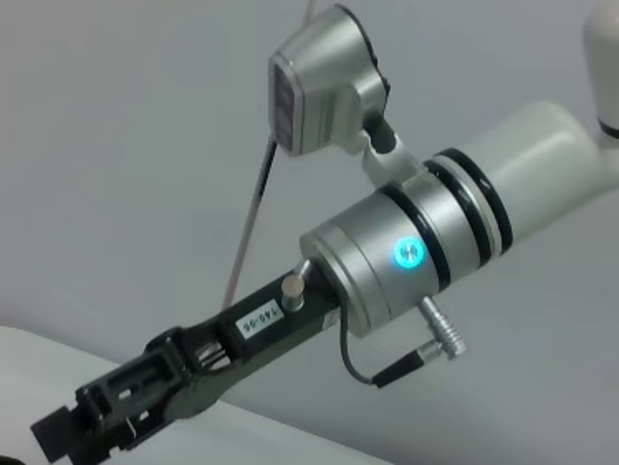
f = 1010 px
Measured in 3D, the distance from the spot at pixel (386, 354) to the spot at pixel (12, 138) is 34.8 centimeters.
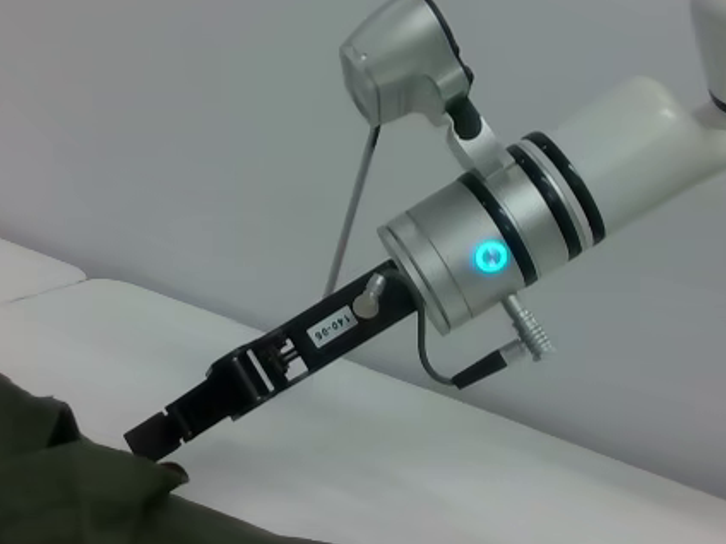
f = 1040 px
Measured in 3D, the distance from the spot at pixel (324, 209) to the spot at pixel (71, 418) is 34.7 centimeters.
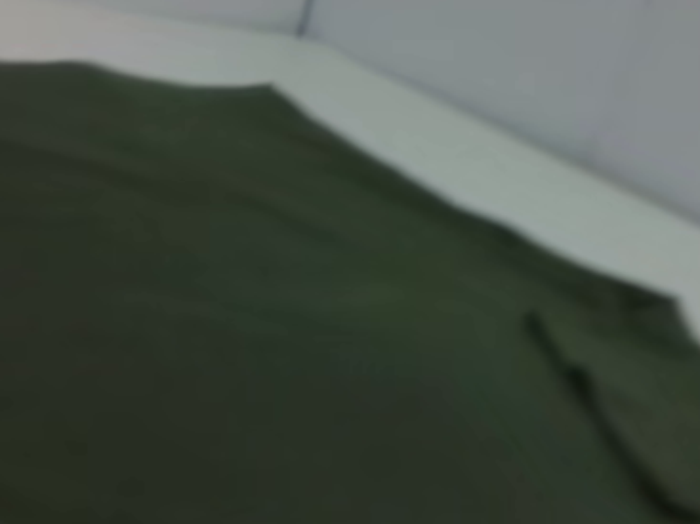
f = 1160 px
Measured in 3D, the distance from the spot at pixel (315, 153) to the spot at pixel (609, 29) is 36.6 centimeters.
